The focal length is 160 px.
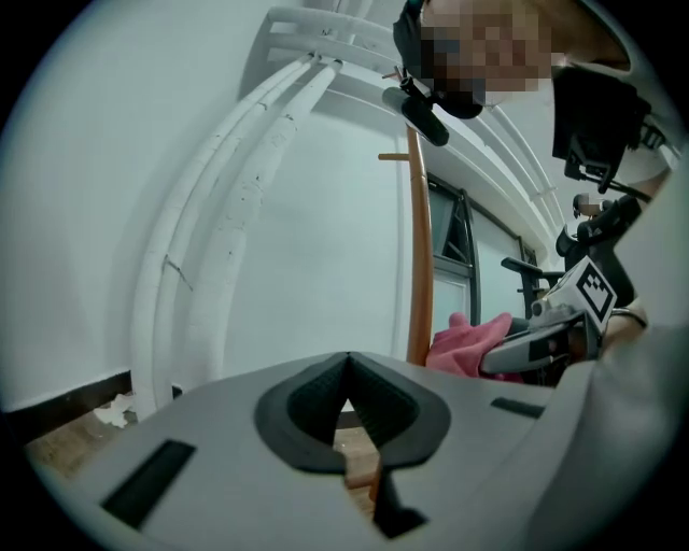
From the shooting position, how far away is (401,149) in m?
0.792

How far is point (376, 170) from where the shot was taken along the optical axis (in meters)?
0.709

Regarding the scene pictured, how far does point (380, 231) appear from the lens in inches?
25.86

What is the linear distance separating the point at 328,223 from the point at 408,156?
1.242 feet

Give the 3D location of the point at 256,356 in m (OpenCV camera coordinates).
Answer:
(-0.283, 0.268, 0.463)

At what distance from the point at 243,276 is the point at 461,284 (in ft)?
4.730

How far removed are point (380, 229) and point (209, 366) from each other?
0.696 m

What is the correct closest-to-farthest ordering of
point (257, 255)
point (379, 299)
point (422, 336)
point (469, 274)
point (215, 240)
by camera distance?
point (422, 336) < point (215, 240) < point (257, 255) < point (379, 299) < point (469, 274)

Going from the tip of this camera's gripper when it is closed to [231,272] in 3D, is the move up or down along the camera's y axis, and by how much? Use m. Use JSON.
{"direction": "up", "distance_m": 0.058}

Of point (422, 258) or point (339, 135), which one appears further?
point (339, 135)

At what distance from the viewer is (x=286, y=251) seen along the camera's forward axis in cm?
54.2

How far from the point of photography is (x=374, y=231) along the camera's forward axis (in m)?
0.648

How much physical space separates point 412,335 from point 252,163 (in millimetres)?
485

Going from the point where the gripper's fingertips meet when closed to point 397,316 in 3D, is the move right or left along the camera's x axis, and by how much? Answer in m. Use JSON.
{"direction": "right", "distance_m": 0.208}

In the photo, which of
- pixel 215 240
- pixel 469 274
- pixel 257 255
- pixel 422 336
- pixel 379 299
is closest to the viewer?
pixel 422 336

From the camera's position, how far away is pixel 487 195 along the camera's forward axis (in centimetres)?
122.5

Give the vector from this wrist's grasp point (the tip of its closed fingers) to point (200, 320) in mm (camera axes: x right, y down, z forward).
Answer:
(-276, 32, 133)

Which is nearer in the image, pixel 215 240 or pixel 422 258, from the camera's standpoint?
pixel 422 258

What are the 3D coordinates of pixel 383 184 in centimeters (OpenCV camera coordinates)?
(19.3, -43.3, 70.6)

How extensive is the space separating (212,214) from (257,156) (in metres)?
0.184

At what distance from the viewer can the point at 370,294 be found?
604 mm

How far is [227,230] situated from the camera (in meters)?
0.282

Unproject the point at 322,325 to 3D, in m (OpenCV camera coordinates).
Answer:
(-0.071, 0.173, 0.538)

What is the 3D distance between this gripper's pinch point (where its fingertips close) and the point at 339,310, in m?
0.459

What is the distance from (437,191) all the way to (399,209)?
36.87 inches

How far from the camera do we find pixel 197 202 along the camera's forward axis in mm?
276
